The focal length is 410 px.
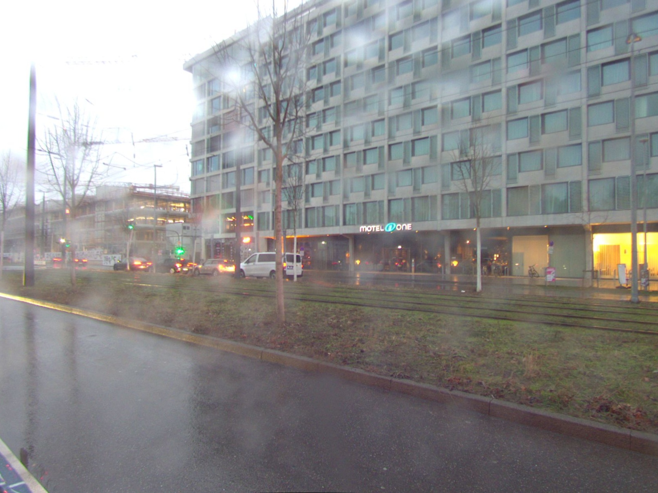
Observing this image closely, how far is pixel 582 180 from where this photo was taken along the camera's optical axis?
32315mm

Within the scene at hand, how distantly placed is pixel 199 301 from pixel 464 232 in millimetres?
32729

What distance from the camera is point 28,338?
23.1ft

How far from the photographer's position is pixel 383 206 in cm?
4282

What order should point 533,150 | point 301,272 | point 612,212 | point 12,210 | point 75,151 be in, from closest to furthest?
point 75,151
point 12,210
point 301,272
point 612,212
point 533,150

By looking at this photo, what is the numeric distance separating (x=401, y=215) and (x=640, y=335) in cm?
3491

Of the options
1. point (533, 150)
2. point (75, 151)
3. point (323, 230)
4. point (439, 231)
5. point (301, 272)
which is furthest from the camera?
point (323, 230)

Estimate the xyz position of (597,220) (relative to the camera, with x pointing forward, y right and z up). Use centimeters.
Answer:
(3152, 1990, 187)

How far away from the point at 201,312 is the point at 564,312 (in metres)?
8.46

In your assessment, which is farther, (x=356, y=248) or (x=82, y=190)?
(x=356, y=248)

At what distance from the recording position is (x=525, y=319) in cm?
846

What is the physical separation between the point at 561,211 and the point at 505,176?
16.7ft

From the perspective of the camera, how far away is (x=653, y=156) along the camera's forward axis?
97.6ft

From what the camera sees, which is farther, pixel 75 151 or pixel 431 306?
pixel 75 151

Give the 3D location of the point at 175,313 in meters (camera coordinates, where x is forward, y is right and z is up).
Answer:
(9.04, -3.45, -1.47)

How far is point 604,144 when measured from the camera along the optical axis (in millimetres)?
31733

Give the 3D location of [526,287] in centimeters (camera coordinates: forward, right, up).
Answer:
(2816, 1315, -267)

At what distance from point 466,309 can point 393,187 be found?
109ft

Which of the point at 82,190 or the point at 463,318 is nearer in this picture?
the point at 463,318

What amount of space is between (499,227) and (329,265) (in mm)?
29876

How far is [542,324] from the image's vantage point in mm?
7694

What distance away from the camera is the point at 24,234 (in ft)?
55.0

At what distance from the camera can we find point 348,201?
45.8m
